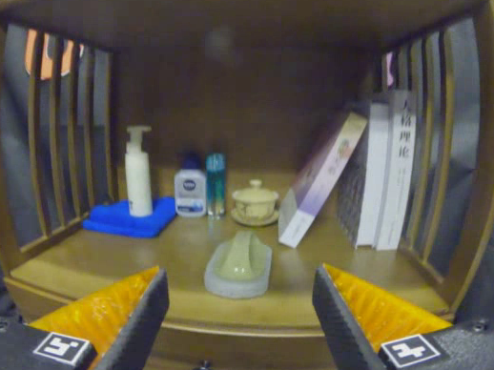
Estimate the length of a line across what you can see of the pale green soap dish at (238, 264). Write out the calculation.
Actual size ≈ 7.1 cm
Edges: (209, 262), (270, 267)
Size in the image = sqrt((270 - 209)^2 + (267 - 262)^2) = 61 px
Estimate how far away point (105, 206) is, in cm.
50.8
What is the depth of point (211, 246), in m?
0.451
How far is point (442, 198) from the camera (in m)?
0.319
